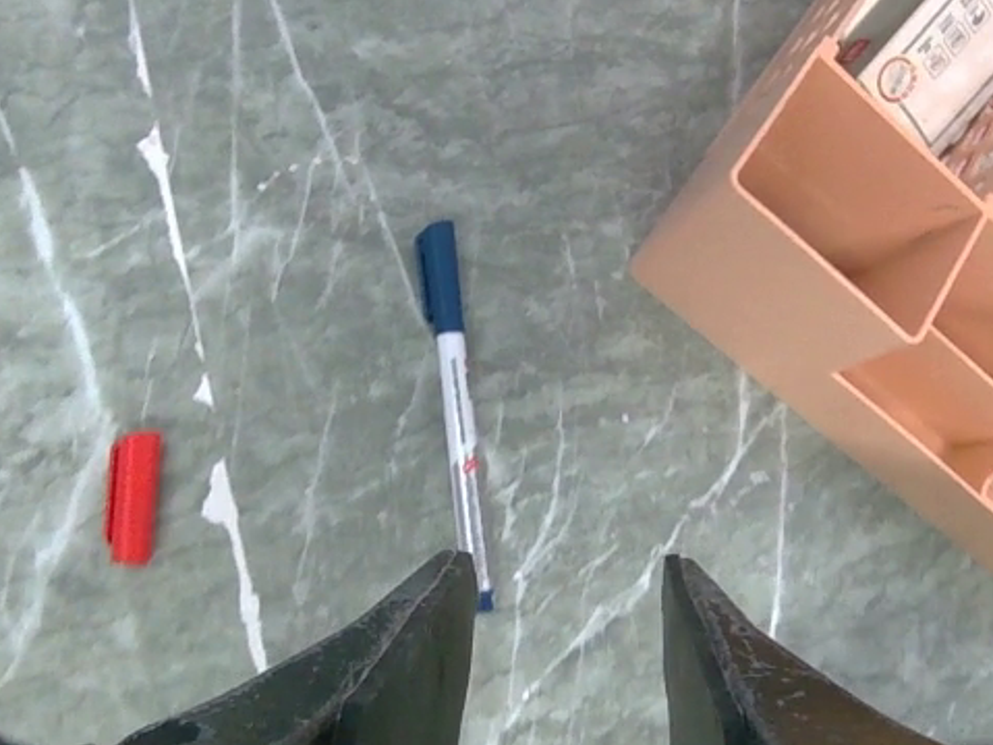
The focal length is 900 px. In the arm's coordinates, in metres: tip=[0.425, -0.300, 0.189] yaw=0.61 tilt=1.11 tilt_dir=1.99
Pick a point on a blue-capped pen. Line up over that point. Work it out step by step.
Blue-capped pen: pixel (452, 430)
Where the gripper would land: (410, 603)
Error right in the picture ≈ 0.010 m
Error up in the picture ≈ 0.060 m
Picture right, in the arm's axes = (cos(yaw), sin(yaw)) = (cos(0.61), sin(0.61)) = (0.820, 0.573)
Picture up, in the arm's axes = (-sin(yaw), cos(yaw)) = (-0.573, 0.820)
Move = error right * picture right + error up * picture up = 0.010 * (0.820, 0.573) + 0.060 * (-0.573, 0.820) = (-0.026, 0.055) m
Goal = tip + move = (0.425, -0.300) + (-0.026, 0.055) = (0.399, -0.245) m
Length of the move = sqrt((-0.026)^2 + 0.055^2) = 0.061 m
Already lined up (within 0.02 m)? 0.061 >= 0.02, so no
